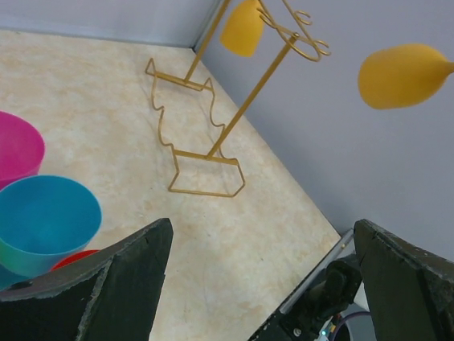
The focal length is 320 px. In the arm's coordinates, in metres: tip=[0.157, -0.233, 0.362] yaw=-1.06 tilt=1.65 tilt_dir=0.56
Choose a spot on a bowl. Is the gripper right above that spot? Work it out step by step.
Bowl: at (51, 215)
Spot straight below the gripper: below the image
Error right in the image ≈ -0.114 m
Error up in the image ≈ 0.118 m
Image right, in the arm's axes = (cos(yaw), sin(yaw)) = (cos(-1.06), sin(-1.06)) = (0.489, -0.872)
Image up, in the arm's axes = (-sin(yaw), cos(yaw)) = (0.872, 0.489)
Move = error right · image right + error up · image up = -0.114 · (0.489, -0.872) + 0.118 · (0.872, 0.489) = (0.047, 0.157) m
Target = tip + move = (0.157, -0.233) + (0.047, 0.157) = (0.204, -0.076) m
Length of the move = √(0.047² + 0.157²) = 0.164 m
Lined up (within 0.02 m)? 0.164 ≥ 0.02, so no
